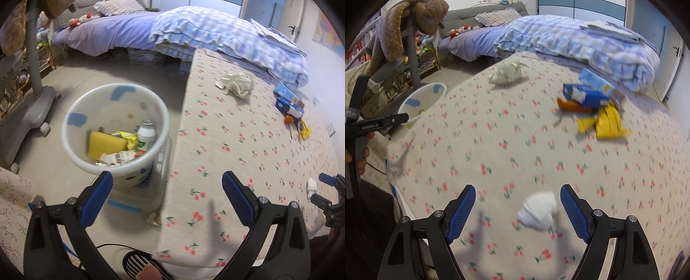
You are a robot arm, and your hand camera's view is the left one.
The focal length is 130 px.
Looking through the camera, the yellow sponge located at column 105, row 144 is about 0.258 m away.
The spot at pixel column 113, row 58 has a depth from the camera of 0.962 m.
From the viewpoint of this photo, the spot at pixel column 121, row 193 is 0.298 m away.
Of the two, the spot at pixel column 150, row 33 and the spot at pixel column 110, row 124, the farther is the spot at pixel column 150, row 33.
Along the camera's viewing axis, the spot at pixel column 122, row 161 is 0.214 m out.
